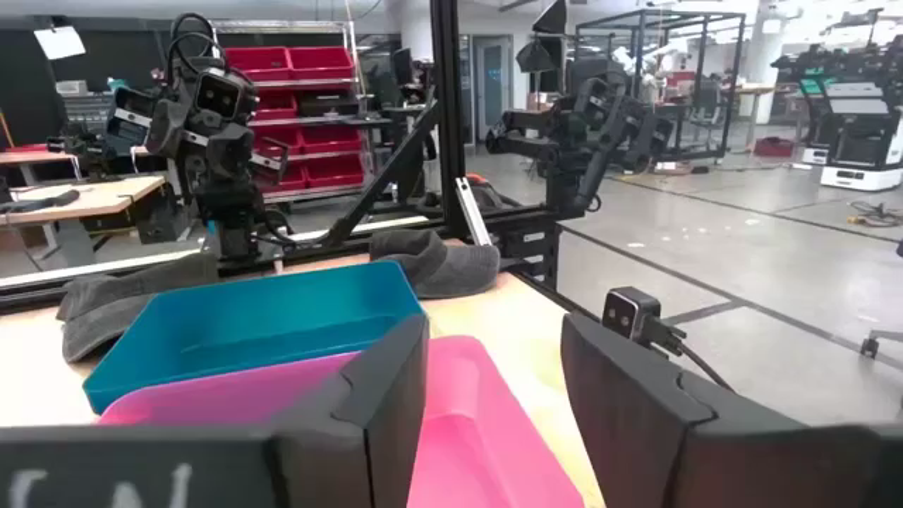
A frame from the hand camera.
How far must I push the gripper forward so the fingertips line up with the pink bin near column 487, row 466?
6.2 inches
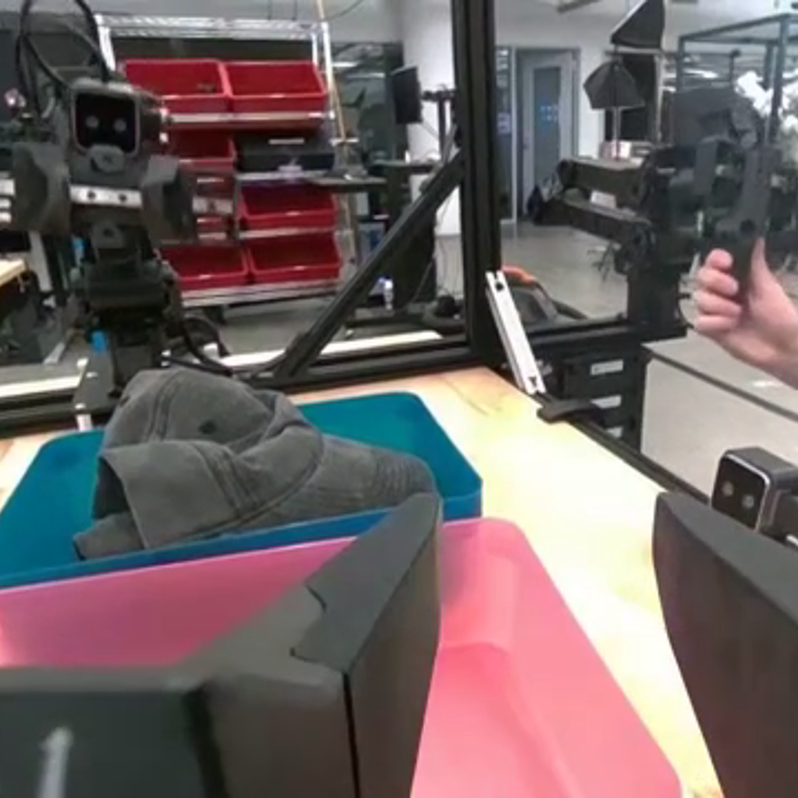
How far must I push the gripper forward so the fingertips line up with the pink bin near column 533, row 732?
6.1 inches
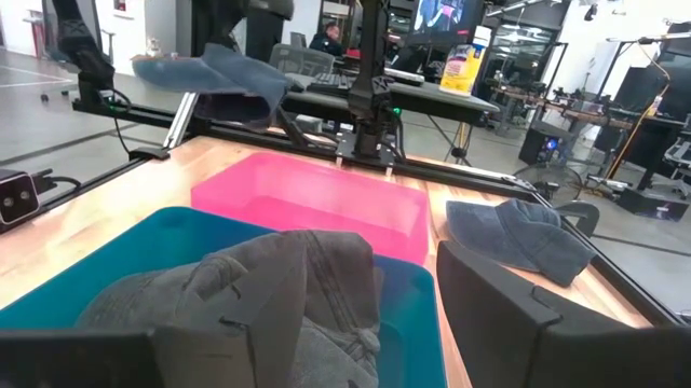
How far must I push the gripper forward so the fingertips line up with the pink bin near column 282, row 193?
15.2 inches
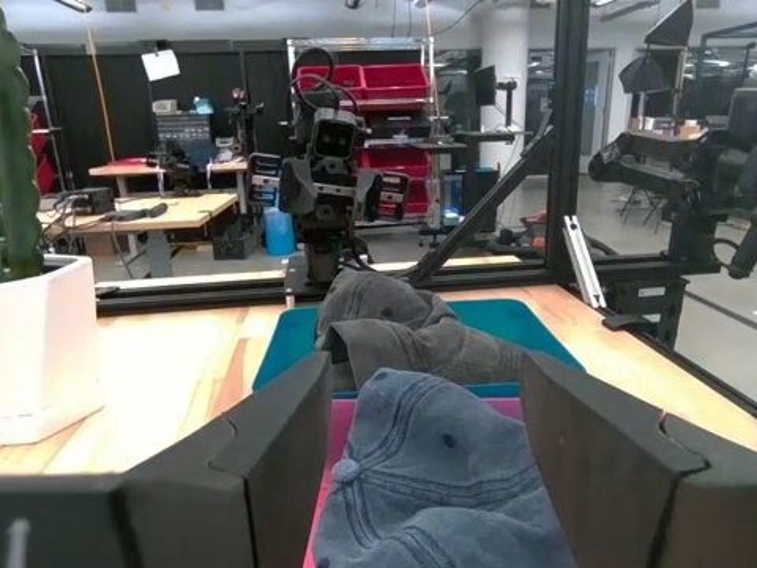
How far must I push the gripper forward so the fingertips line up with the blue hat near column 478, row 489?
4.7 inches
